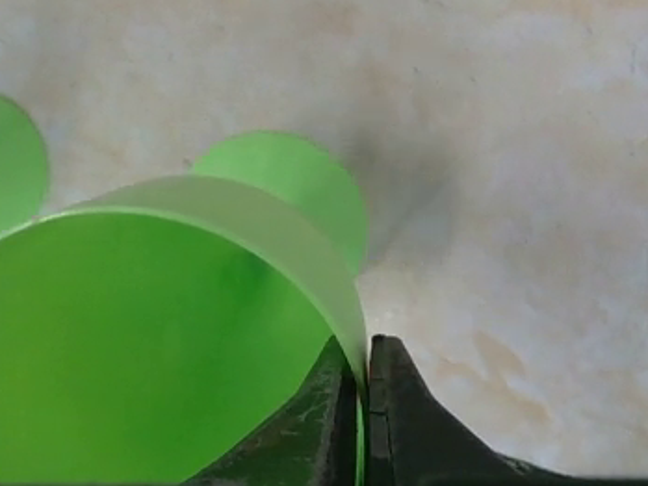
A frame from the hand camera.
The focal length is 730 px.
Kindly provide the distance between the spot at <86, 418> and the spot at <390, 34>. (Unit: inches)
I'd say 8.5 in.

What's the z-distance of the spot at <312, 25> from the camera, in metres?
Its depth is about 0.327 m.

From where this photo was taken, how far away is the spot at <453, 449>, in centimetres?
8.6 cm, roughly.

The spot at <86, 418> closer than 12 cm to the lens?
no

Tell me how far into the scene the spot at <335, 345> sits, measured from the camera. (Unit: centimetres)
I'd say 13.5 cm.

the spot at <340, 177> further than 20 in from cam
no

